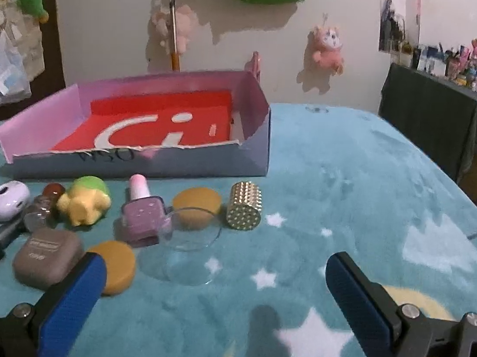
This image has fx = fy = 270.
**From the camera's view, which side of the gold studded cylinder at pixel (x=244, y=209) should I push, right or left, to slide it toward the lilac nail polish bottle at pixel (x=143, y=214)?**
right

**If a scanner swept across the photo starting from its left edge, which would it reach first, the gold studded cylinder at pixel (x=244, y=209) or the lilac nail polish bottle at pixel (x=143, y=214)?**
the lilac nail polish bottle

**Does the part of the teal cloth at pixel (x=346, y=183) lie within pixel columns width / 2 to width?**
yes

